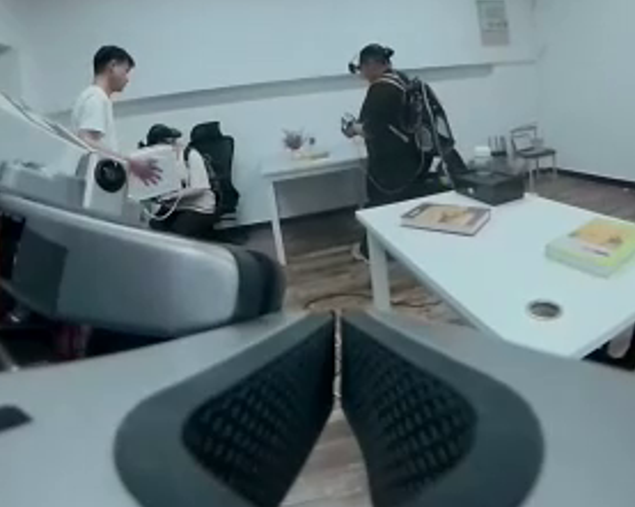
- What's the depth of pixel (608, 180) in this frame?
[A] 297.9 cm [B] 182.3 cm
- A
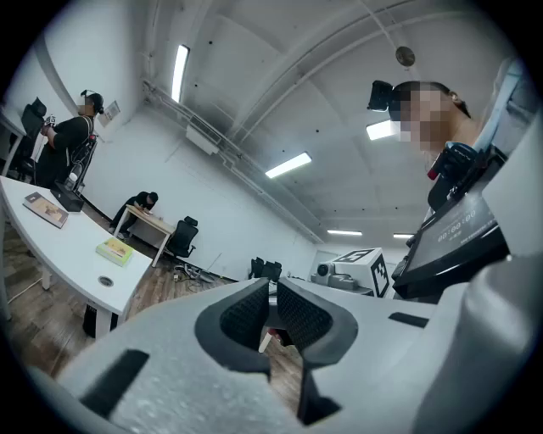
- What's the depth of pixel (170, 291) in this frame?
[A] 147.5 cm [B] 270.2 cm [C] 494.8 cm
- A
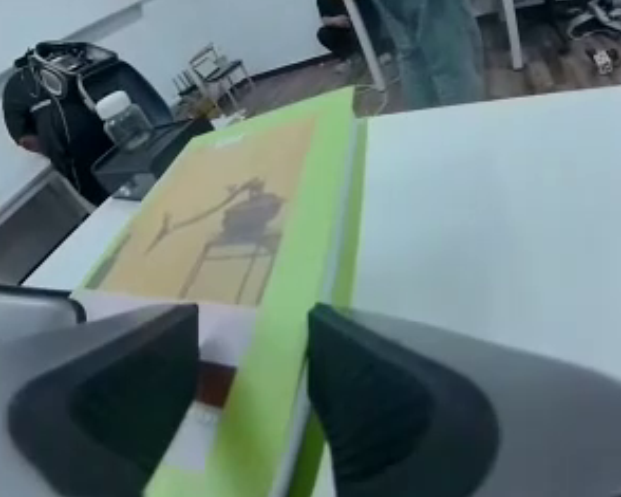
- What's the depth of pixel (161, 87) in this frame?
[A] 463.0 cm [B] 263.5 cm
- B
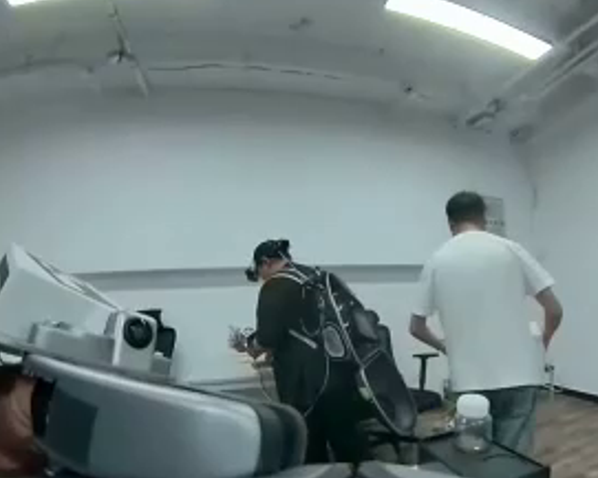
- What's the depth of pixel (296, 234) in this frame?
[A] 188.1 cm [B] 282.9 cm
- B
